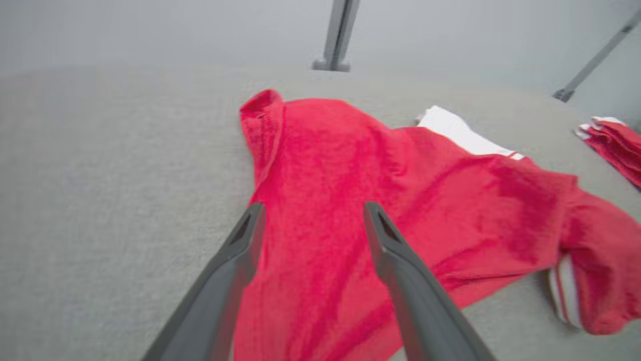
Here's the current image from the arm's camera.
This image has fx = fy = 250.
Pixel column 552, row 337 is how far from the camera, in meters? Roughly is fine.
Approximately 0.19 m
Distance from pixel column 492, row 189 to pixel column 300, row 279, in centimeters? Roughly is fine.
Approximately 20 cm
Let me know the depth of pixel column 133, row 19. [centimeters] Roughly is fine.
Approximately 54 cm
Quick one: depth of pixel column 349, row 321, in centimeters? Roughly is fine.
Approximately 16 cm
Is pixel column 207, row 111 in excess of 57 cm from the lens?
No
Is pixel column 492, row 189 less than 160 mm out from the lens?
No
